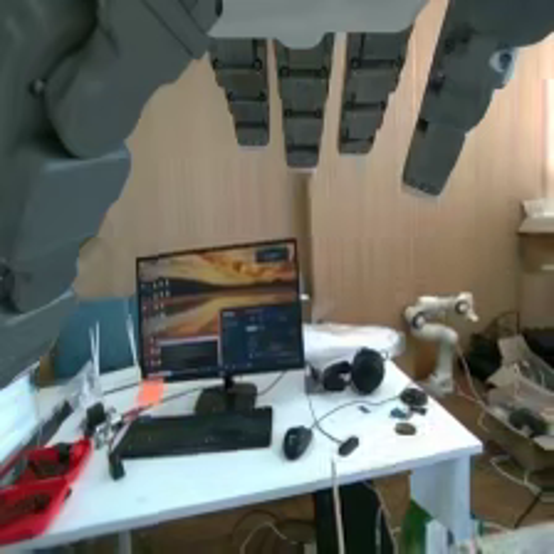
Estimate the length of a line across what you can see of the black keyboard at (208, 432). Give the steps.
True span ≈ 43.7 cm
Edges: (118, 441), (271, 427)
Span in the image = √((271 - 118)² + (441 - 427)²) = 154 px
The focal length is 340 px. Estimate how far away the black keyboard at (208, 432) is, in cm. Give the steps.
Distance from the camera = focal length · true span / span in the image = 340 · 43.7 / 154 = 96.5 cm
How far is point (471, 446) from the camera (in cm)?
81.8
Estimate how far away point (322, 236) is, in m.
2.578
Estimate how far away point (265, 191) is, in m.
2.675
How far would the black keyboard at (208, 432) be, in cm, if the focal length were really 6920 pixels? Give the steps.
Distance from the camera = focal length · true span / span in the image = 6920 · 43.7 / 154 = 1963.7 cm
